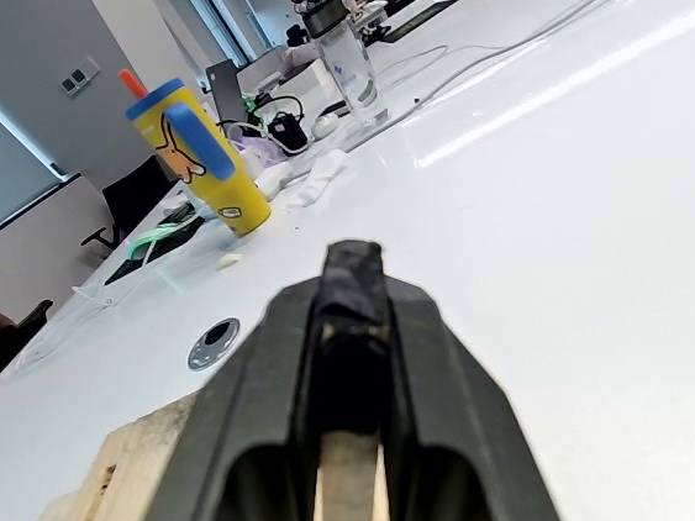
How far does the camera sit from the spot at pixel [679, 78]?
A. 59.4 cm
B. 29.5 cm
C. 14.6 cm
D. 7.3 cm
B

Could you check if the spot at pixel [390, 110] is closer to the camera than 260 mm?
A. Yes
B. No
B

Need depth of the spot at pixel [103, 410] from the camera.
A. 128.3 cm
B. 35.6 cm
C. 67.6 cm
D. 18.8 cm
B

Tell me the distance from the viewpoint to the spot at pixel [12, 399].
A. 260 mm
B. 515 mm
B

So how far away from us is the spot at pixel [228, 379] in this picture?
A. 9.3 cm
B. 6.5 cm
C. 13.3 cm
B

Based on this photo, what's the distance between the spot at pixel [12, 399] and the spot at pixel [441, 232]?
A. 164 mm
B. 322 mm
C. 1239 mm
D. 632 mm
D

